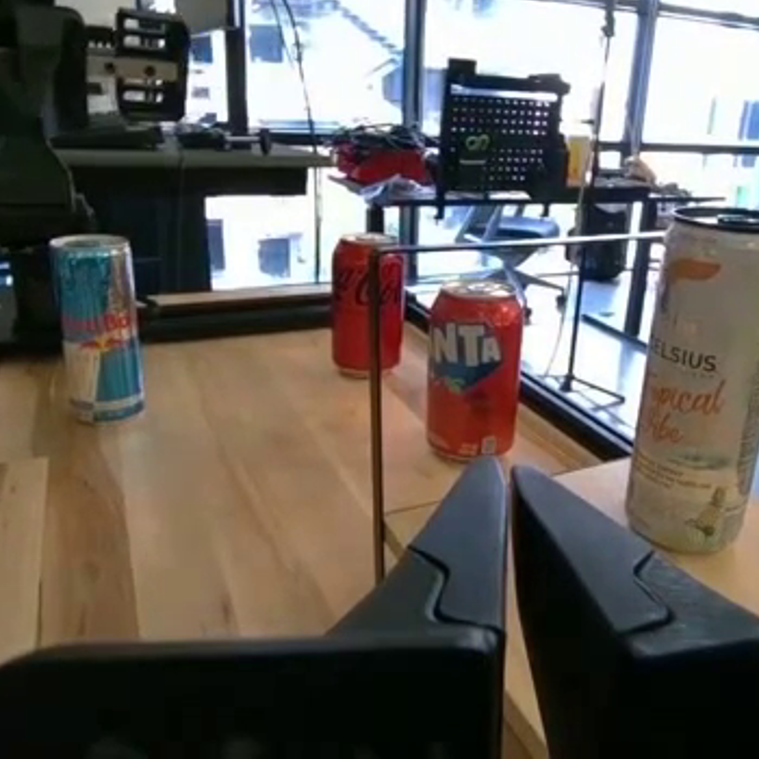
To reach the can near (x=734, y=248), the thin black post near (x=378, y=415) would have to move horizontally in the image, toward the right.
Vertical direction in the photo, the can near (x=734, y=248) to the thin black post near (x=378, y=415): down.
